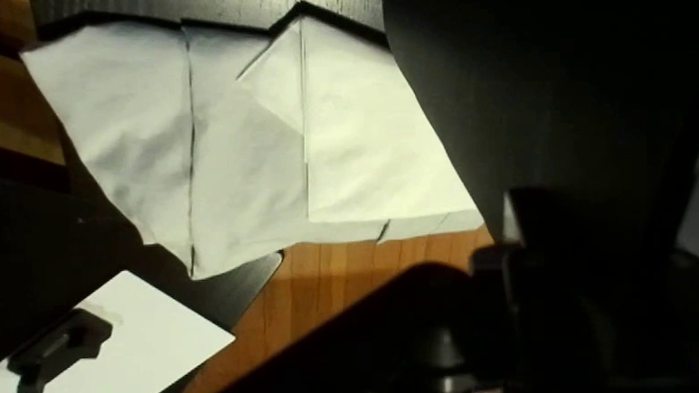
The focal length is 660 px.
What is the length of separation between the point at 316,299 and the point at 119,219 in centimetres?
114.0

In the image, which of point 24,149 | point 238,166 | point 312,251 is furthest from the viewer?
point 312,251

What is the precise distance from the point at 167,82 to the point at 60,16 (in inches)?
2.76

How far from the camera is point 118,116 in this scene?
0.45m

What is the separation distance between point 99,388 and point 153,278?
0.25 metres

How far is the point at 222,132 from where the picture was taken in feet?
1.50

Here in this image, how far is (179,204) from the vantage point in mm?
486

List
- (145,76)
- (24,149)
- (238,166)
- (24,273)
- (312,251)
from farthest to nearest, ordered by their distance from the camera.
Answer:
1. (312,251)
2. (24,149)
3. (24,273)
4. (238,166)
5. (145,76)

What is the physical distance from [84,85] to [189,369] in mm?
741

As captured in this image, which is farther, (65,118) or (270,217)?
(270,217)

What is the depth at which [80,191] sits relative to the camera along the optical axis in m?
0.49

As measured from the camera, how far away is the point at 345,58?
0.44 metres

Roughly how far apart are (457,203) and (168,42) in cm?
23.3

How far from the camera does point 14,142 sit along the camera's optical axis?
1297mm

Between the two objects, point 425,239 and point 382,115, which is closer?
point 382,115

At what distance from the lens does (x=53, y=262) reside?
36.33 inches

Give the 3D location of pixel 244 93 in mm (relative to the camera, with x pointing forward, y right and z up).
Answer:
(446, -68, 68)

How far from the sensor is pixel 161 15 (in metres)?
0.42

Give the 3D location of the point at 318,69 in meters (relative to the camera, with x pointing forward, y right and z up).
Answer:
(0.439, -0.020, 0.085)

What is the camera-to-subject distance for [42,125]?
1.28m

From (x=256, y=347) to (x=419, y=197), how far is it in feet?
4.18

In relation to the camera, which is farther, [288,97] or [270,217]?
[270,217]

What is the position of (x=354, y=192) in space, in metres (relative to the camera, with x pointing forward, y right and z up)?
(0.489, 0.004, 0.003)
